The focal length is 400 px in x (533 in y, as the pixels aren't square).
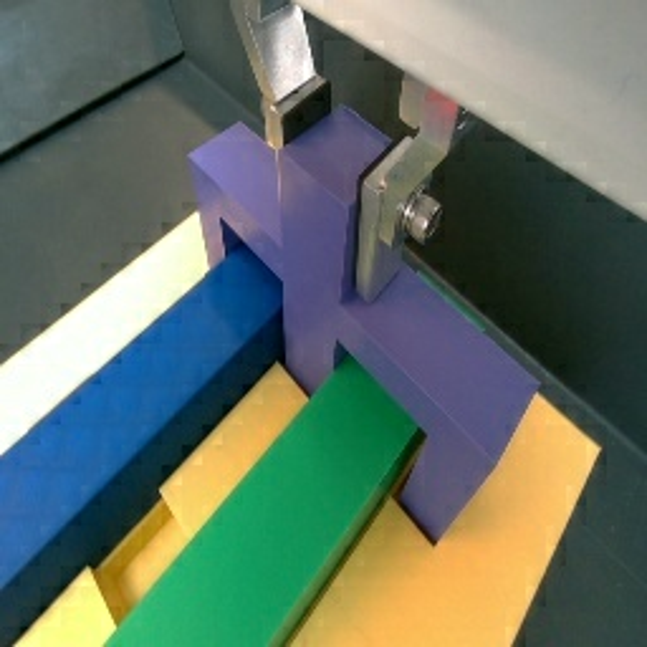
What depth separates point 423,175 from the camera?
0.114m

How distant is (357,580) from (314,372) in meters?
0.068

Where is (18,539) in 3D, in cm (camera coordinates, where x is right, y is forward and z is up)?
(-10.3, 13.5, -5.6)

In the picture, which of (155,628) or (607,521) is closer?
(155,628)

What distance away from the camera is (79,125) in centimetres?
38.1

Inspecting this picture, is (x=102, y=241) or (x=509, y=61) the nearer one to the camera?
(x=509, y=61)

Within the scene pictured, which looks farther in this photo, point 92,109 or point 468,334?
point 92,109

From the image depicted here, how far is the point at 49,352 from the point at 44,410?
0.085ft

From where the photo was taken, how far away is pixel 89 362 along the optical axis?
19.8 centimetres

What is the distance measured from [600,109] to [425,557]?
13.8 cm

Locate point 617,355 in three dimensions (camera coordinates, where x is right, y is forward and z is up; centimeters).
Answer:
(17.5, 22.6, -1.4)

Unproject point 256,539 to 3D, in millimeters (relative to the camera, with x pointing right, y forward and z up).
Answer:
(-21, 135, -56)

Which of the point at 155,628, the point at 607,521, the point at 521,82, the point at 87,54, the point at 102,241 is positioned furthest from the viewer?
the point at 87,54

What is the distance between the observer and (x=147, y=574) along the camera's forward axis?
176 mm

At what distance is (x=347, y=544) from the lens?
0.149 m

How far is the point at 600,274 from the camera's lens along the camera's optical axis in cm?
22.0

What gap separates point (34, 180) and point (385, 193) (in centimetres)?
35.8

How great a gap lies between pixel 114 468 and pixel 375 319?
106 mm

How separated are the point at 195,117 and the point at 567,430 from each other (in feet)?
1.192

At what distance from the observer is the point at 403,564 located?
0.514 ft

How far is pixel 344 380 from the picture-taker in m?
0.162

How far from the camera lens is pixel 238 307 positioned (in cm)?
18.0

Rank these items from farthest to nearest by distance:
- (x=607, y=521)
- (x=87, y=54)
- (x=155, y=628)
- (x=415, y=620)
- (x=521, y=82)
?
(x=87, y=54), (x=607, y=521), (x=415, y=620), (x=155, y=628), (x=521, y=82)
